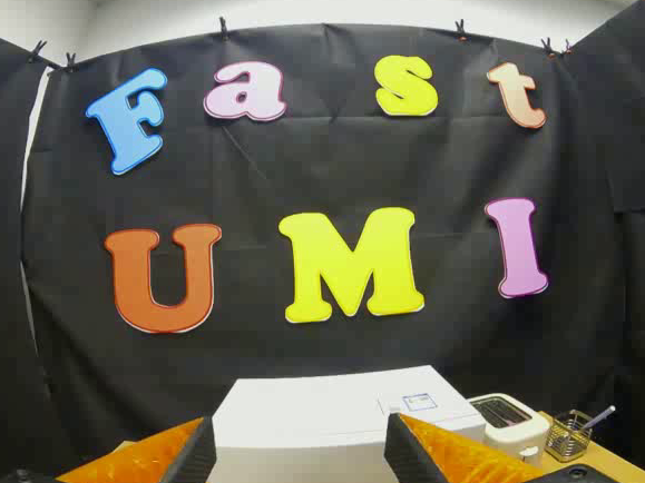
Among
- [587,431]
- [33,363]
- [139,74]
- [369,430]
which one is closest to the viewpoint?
[369,430]

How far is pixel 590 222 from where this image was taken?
0.797 metres

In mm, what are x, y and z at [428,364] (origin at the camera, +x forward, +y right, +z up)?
(798, 263, -338)

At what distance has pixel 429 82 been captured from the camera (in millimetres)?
907

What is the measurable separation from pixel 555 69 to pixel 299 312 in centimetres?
119.0

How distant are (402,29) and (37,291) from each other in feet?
4.397

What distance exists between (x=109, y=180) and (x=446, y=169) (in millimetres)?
865

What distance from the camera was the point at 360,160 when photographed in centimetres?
85.9

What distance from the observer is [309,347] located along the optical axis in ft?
2.594

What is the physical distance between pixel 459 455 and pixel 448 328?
2.550ft

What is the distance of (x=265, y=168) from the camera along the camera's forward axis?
0.839m

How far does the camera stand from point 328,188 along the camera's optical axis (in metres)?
0.844

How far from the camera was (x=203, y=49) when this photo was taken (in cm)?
86.4

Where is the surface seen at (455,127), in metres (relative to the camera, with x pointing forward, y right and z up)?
(0.889, 0.364, 0.360)

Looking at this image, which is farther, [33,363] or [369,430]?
[33,363]

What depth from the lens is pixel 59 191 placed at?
736mm

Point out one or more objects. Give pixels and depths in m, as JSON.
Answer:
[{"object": "closed microwave", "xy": [339, 447], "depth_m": 0.357}]

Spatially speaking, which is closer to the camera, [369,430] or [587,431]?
[369,430]
